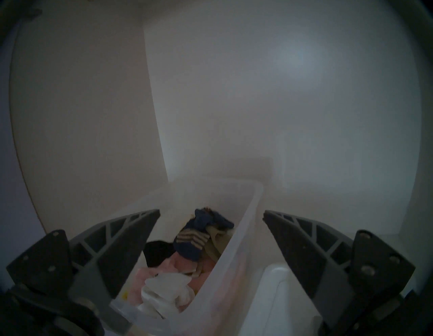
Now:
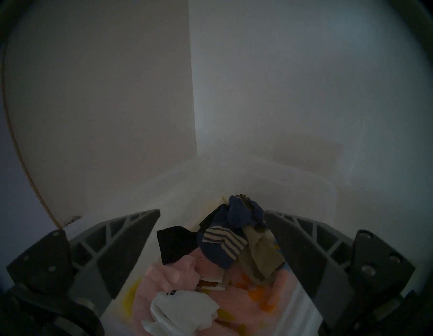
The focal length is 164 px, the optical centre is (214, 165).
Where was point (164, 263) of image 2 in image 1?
[149, 266]
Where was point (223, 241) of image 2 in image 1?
[192, 239]
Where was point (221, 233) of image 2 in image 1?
[189, 233]
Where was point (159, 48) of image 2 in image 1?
[131, 109]
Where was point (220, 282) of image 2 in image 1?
[194, 271]
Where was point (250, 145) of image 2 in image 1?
[209, 173]
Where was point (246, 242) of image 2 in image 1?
[209, 236]
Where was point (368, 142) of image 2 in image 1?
[288, 152]
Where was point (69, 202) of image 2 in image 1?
[66, 233]
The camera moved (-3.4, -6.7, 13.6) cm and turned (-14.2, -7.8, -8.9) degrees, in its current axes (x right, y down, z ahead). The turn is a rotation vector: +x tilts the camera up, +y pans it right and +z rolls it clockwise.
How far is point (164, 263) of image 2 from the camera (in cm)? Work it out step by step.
Same point in image 1: (149, 266)
Lens distortion: too large to triangulate
Estimated depth: about 30.4 cm
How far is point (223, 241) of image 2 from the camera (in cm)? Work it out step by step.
Same point in image 1: (192, 239)
Lens distortion: small
Without the rotation = (192, 239) rotated by (14.2, 7.8, 8.9) degrees = (208, 192)
Parallax in y = 192 - 241 = -49 px
Pixels from centre = 192 - 165 = 27 px
Depth = (focal length * move down - pixels from centre * move ahead) / parallax = (164 * (-6.7) - 27 * 13.6) / (-49) = (-1098.8 - 367.2) / (-49) = -1466 / (-49) = 29.9 cm
